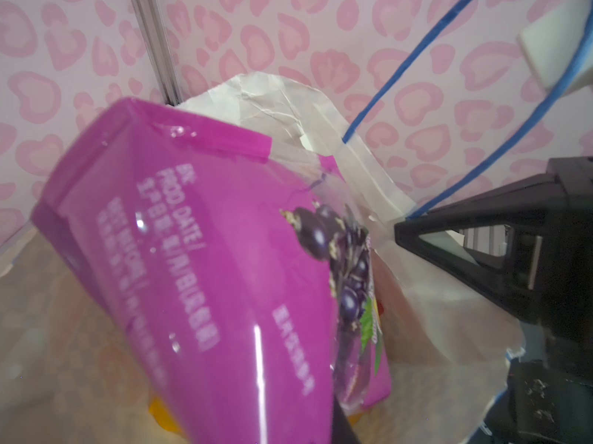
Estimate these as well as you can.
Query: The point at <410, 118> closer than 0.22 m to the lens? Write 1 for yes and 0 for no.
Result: 0
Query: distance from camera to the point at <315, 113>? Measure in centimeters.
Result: I'd estimate 20.5 cm.
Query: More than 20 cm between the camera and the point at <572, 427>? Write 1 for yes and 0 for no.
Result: 1
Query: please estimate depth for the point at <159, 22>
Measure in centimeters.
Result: 47.5 cm or so.
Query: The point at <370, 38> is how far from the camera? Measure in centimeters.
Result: Somewhere near 38.9 cm.
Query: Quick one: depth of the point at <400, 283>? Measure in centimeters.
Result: I'd say 20.0 cm.
